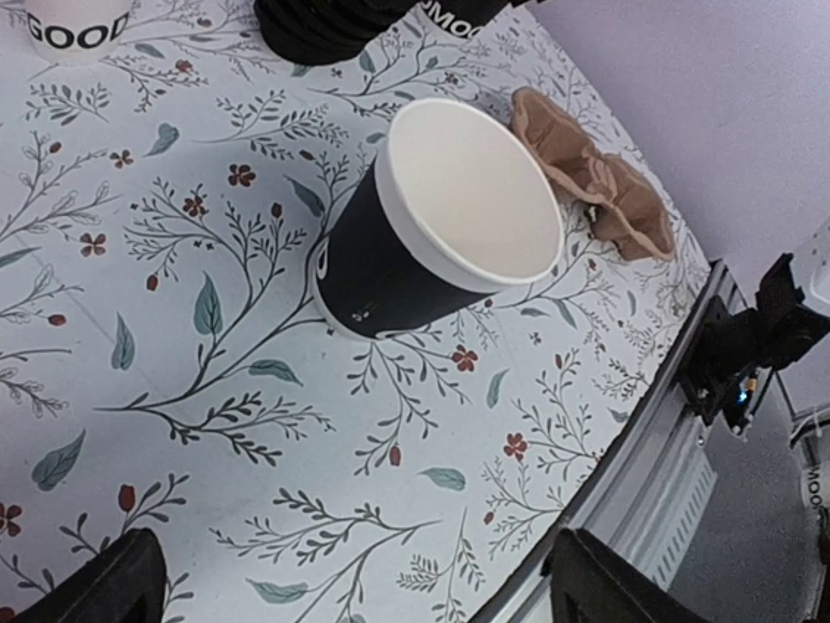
Q: how far in front of the tool tip is the cup @ (412, 250), along the approach
Measure in centimetres. Write numbers in words.
A: eleven centimetres
Q: Lateral offset direction of the cup @ (412, 250) relative to the TCP: left or right?
A: right
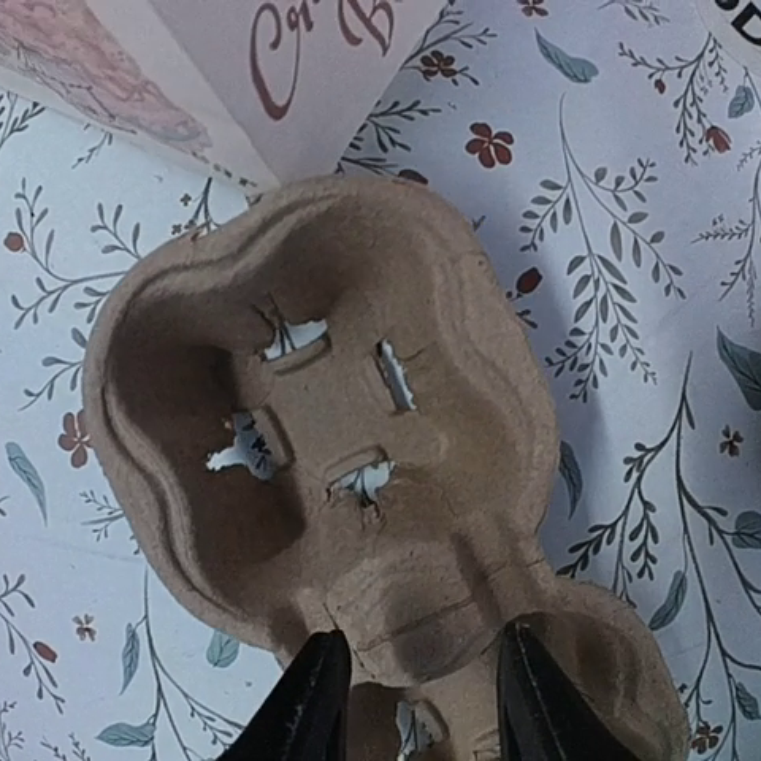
Q: how far in front of the tool tip is the brown cup carrier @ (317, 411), along the approach
Measure in centimetres. Write numbers in words.
A: seven centimetres
Q: Lateral offset direction of the brown cup carrier relative to the TCP: left or right?
A: left
